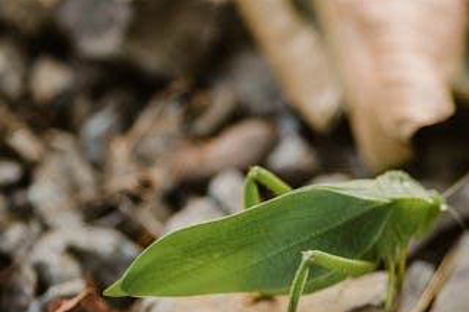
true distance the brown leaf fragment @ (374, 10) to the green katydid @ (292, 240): 4.7 centimetres.
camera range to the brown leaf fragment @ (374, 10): 26.8 centimetres.
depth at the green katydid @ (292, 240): 24.1 centimetres.
